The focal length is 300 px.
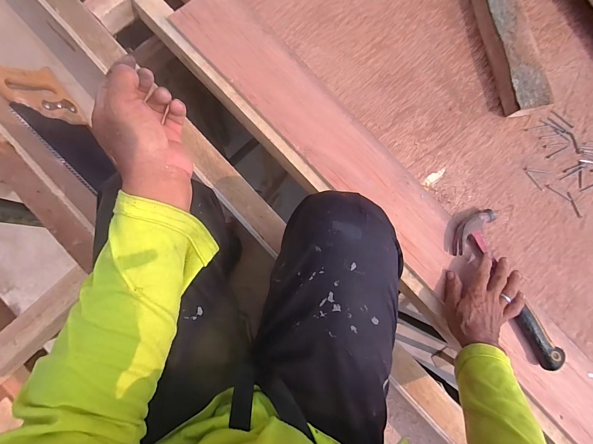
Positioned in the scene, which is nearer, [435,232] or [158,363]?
[158,363]

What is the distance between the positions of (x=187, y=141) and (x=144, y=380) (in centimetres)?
42.5

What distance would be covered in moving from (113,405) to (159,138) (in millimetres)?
220

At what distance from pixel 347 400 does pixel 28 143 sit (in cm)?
71.7

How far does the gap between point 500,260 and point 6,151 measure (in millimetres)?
919

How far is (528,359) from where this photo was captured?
0.56 meters

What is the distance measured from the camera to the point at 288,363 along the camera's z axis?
1.186ft

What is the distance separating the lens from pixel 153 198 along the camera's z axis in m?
0.24

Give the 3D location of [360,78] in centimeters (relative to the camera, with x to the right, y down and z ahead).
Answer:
(12.7, -28.9, 59.3)

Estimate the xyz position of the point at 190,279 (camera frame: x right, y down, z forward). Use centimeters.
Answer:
(-10.6, 5.6, 29.9)

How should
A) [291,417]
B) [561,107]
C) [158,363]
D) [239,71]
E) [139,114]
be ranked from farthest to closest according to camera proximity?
[561,107]
[239,71]
[291,417]
[158,363]
[139,114]

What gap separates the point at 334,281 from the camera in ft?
1.10

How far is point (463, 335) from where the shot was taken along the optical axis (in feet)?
1.62

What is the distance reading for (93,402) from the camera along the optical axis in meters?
0.23

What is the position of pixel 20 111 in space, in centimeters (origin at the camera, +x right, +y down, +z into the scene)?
(-62.3, -25.1, 64.7)

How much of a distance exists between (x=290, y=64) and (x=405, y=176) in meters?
0.31

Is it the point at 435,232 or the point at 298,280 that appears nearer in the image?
the point at 298,280

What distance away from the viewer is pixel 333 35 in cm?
59.9

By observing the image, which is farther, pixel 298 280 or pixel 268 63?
pixel 268 63

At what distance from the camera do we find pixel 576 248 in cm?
59.6

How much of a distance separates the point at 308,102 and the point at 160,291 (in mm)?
445

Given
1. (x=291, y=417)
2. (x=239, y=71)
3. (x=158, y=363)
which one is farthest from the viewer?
(x=239, y=71)

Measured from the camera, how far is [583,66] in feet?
2.12
